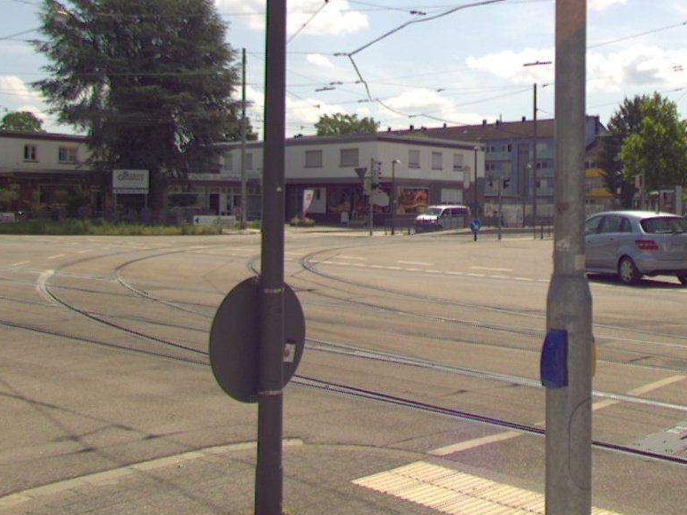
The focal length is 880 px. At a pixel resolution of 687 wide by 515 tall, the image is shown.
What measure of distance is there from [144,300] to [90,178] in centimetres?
5250

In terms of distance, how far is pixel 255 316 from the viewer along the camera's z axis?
12.6 m

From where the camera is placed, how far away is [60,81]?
61.5 m

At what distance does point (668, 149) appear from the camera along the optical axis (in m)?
41.6

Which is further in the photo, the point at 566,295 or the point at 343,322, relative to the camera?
the point at 566,295

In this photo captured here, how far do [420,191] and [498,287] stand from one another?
54.1 meters

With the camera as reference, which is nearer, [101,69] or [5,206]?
[101,69]

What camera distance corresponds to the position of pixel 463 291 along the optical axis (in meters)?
16.7

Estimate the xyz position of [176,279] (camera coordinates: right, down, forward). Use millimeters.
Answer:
(-3448, 418, 18988)

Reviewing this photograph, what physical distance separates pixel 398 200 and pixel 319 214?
325 inches

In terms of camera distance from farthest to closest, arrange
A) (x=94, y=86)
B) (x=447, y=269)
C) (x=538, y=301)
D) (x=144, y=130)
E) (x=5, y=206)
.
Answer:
(x=5, y=206)
(x=144, y=130)
(x=94, y=86)
(x=447, y=269)
(x=538, y=301)

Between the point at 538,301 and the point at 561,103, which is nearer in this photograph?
the point at 561,103

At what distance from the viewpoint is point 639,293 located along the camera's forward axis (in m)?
16.6

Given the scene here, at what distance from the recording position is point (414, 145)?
2772 inches

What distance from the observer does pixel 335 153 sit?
231 ft

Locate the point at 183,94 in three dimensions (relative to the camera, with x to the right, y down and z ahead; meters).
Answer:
(-10.62, -10.64, 59.50)

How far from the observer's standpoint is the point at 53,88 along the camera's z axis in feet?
200

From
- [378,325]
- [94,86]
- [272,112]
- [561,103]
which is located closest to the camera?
[561,103]

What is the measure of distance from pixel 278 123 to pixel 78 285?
46.3ft

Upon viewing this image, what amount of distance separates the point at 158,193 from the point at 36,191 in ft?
31.1

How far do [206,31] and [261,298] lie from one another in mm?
52624

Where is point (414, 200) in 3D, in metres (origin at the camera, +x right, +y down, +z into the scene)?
(5.82, -4.47, 70.79)

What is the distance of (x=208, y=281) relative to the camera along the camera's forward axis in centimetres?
1862
